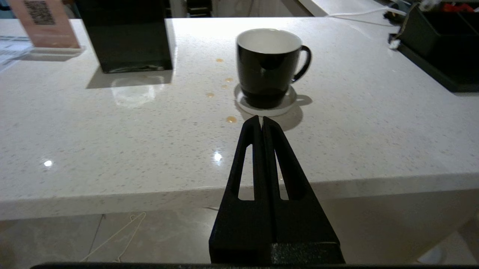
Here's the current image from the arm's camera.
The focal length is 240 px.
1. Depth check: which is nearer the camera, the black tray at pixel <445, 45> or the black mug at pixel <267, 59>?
The black mug
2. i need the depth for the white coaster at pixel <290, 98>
Approximately 39.3 centimetres
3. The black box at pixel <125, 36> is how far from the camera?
Approximately 42.6 centimetres
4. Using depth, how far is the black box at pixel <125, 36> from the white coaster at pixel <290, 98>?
Approximately 30.5 centimetres
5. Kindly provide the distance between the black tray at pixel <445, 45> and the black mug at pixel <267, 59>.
Approximately 41.1 centimetres
